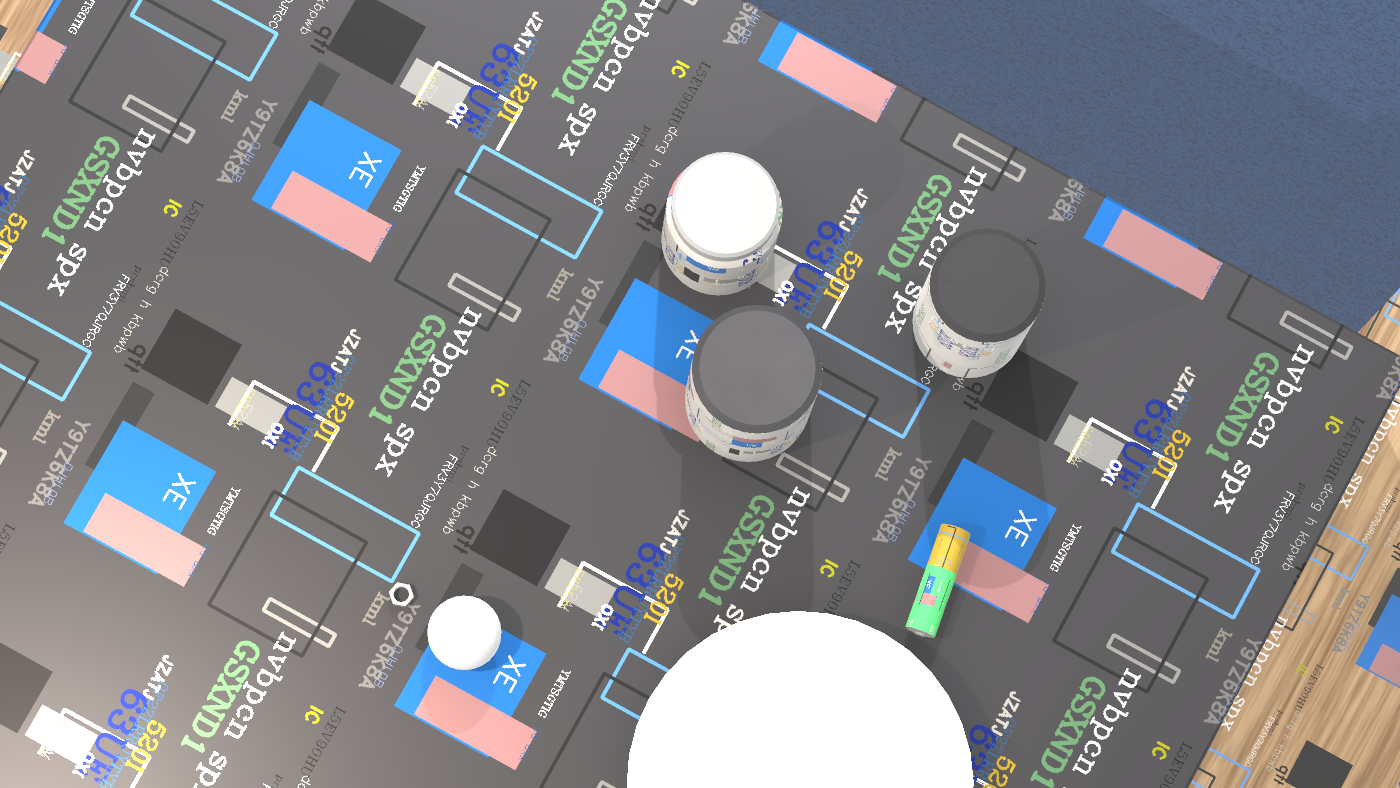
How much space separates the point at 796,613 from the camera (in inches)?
109.00

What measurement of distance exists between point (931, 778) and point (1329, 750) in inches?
35.87

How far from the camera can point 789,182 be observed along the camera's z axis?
2.837 m

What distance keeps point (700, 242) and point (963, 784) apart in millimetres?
348

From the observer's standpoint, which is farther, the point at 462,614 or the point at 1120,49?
the point at 1120,49

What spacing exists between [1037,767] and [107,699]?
21.32 inches

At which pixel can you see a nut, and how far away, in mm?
(398, 587), 2780 mm

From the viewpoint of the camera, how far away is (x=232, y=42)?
2.838 meters

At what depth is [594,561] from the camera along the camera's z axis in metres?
2.793

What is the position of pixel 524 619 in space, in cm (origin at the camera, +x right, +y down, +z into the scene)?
(-10.2, 13.1, 278.5)

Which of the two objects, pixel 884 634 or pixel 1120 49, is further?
pixel 1120 49

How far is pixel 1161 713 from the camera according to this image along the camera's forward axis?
9.157 feet

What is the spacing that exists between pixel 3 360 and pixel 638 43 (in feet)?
1.377

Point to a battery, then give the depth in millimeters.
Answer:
[938,580], 2781 millimeters

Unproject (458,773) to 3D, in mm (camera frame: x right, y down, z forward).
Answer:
(-140, 220, 2768)

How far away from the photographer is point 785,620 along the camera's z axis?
2769 mm

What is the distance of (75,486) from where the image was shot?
109.75 inches

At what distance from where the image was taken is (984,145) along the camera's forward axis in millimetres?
2846
